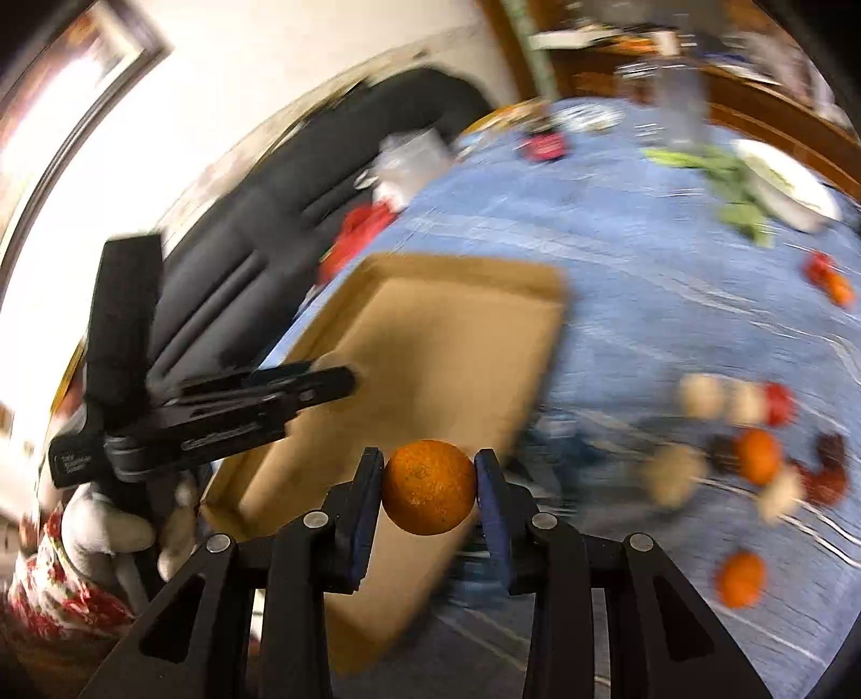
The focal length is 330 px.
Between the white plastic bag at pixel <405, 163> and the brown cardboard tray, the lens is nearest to the brown cardboard tray.
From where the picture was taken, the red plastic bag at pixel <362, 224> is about 0.714 m away.
